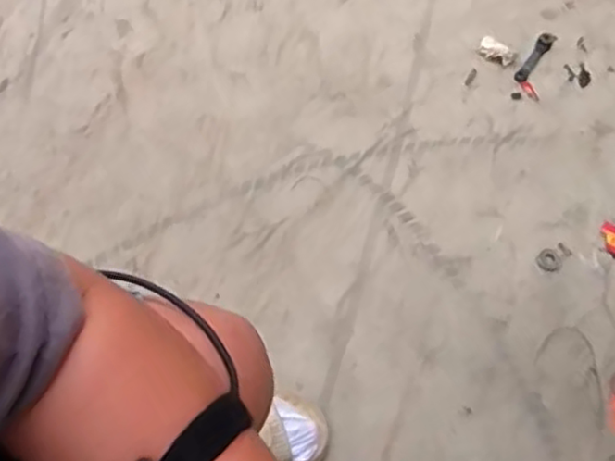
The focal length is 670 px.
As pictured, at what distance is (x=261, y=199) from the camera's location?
108.1cm

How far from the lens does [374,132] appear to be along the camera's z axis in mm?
1149

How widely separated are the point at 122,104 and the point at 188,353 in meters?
0.894

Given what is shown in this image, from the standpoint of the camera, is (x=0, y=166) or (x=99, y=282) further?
(x=0, y=166)

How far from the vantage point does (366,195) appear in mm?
1087

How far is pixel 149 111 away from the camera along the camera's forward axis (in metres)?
1.149

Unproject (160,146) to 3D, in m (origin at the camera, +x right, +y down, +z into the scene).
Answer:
(-0.251, -0.143, 1.123)

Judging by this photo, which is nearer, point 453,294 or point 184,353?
point 184,353

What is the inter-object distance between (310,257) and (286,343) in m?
0.146

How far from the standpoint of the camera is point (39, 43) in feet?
3.972

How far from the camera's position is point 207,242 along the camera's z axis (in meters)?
1.030

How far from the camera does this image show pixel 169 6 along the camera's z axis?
1.292 metres

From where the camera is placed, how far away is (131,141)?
3.682ft

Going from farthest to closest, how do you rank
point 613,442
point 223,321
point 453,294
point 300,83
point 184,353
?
point 300,83, point 453,294, point 613,442, point 223,321, point 184,353

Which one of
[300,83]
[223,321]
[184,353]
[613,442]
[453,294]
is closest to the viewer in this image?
[184,353]

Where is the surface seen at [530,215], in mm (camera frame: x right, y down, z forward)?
(355, -26, 1075)

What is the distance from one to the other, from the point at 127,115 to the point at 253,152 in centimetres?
23.4

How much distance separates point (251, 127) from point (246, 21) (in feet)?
0.840

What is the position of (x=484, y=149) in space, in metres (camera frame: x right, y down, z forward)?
(0.303, -0.140, 1.143)

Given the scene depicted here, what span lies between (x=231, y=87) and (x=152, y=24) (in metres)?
0.226

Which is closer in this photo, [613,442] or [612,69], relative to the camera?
[613,442]

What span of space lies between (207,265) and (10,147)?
1.352ft

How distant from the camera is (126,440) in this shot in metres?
0.320
